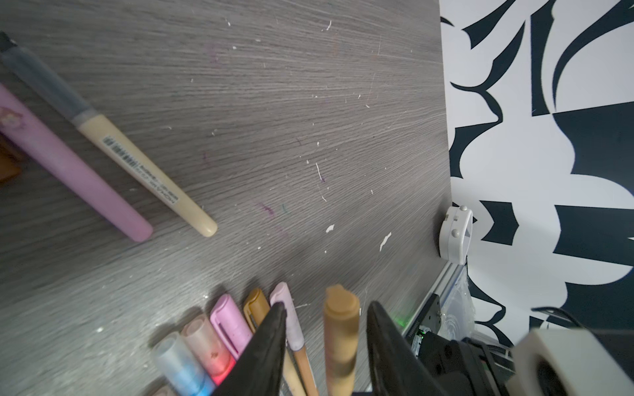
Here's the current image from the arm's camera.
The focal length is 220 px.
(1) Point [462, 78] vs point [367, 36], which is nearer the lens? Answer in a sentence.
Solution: Between point [462, 78] and point [367, 36], the one that comes first in depth is point [367, 36].
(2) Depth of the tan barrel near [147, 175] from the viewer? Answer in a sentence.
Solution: Seen from the camera, the tan barrel near [147, 175] lies at a depth of 12.1 cm.
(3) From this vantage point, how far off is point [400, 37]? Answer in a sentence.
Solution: From where the picture was taken, point [400, 37] is about 32.3 cm away.
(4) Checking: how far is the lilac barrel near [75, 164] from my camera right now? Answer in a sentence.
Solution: The distance from the camera to the lilac barrel near [75, 164] is 10.5 cm.
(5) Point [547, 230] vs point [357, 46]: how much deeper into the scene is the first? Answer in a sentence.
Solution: In this image, point [547, 230] is behind point [357, 46] by roughly 19.9 cm.
